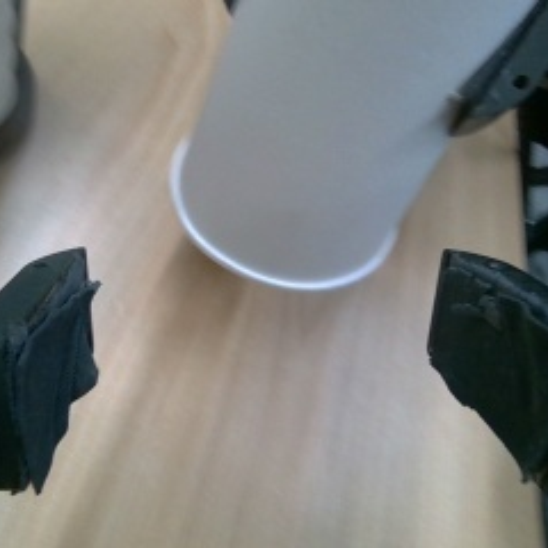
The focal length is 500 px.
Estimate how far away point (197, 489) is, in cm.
17.7
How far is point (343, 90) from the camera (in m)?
0.116
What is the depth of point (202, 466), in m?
0.181
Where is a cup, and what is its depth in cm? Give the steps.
Location: (323, 138)
Edges: (224, 41), (434, 166)
Size in pixels = √((434 − 224)² + (166 − 41)²) = 244 px
Real size ≈ 6.6 cm
Distance = focal length × real size ÷ size in pixels = 500 × 6.6 ÷ 244 = 13.5 cm
